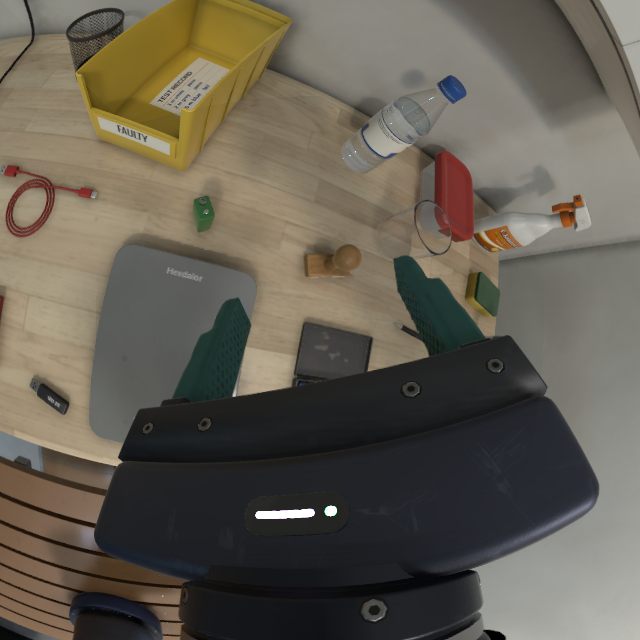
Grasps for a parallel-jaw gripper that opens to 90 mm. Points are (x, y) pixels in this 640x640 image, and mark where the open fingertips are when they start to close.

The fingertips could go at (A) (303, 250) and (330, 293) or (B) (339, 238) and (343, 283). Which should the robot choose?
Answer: B

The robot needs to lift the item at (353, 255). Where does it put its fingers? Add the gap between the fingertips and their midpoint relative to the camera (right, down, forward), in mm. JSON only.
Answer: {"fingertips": [[339, 240], [342, 282]], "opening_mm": 52, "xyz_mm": [25, -71, 337]}

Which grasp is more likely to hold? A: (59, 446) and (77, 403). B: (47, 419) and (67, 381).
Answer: B

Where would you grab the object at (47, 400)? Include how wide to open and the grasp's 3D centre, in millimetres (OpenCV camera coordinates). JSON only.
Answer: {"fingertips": [[46, 412], [55, 380]], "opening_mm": 44, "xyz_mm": [-309, 88, 215]}

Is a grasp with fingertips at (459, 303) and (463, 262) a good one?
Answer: No

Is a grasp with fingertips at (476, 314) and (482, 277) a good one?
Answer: Yes

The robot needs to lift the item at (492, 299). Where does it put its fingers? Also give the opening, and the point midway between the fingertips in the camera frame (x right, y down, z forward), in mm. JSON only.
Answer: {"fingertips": [[469, 267], [470, 310]], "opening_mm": 89, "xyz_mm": [306, -64, 524]}

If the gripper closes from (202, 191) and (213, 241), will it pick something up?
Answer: Yes

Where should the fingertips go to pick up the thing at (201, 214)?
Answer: [[185, 222], [218, 212]]

